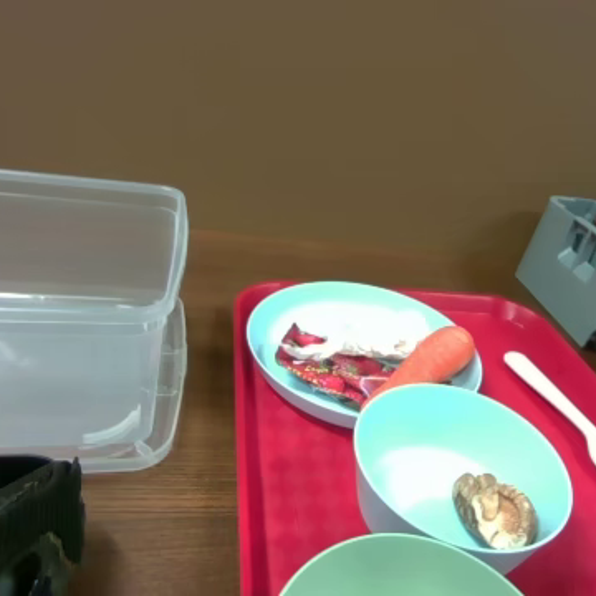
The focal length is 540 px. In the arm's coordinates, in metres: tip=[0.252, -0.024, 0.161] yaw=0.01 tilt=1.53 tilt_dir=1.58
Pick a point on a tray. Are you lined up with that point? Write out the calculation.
Tray: pixel (300, 512)
Going straight down, the gripper lands: below the image
Offset right in the image ~ 0.006 m
Offset up in the image ~ 0.138 m
Image right, in the arm's axes = (cos(yaw), sin(yaw)) = (cos(0.01), sin(0.01)) = (1.000, 0.010)
Image up, in the arm's axes = (-sin(yaw), cos(yaw)) = (-0.010, 1.000)
Move = offset right * image right + offset up * image up = 0.006 * (1.000, 0.010) + 0.138 * (-0.010, 1.000) = (0.005, 0.138) m
Target = tip + move = (0.252, -0.024) + (0.005, 0.138) = (0.257, 0.114) m
Distance to move = sqrt(0.005**2 + 0.138**2) = 0.138 m
Lined up (within 0.02 m)? 0.138 >= 0.02, so no
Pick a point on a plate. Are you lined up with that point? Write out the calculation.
Plate: pixel (325, 298)
Going straight down, the gripper lands: below the image
Offset right in the image ~ 0.008 m
Offset up in the image ~ 0.357 m
Image right, in the arm's axes = (cos(yaw), sin(yaw)) = (cos(0.01), sin(0.01)) = (1.000, 0.010)
Image up, in the arm's axes = (-sin(yaw), cos(yaw)) = (-0.010, 1.000)
Move = offset right * image right + offset up * image up = 0.008 * (1.000, 0.010) + 0.357 * (-0.010, 1.000) = (0.004, 0.357) m
Target = tip + move = (0.252, -0.024) + (0.004, 0.357) = (0.256, 0.333) m
Distance to move = sqrt(0.004**2 + 0.357**2) = 0.357 m
Lined up (within 0.02 m)? 0.357 >= 0.02, so no
